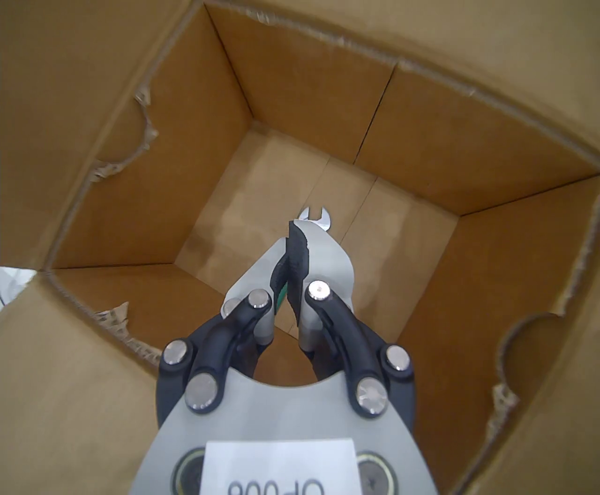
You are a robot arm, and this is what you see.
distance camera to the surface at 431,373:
0.188 metres
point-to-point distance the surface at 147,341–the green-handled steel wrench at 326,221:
0.208 metres
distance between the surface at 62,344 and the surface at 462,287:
0.312 metres
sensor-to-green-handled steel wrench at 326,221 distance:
0.274 metres
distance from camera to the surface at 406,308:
0.261 metres
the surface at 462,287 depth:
0.203 metres
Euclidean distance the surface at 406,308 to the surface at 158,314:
0.259 metres
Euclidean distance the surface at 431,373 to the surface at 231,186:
0.295 metres
